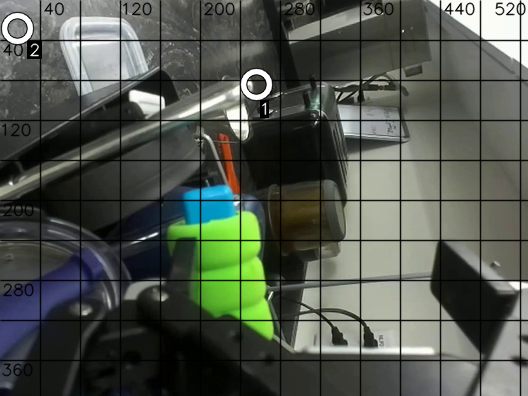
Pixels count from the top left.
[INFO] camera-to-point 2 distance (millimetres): 387
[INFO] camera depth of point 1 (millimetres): 1186
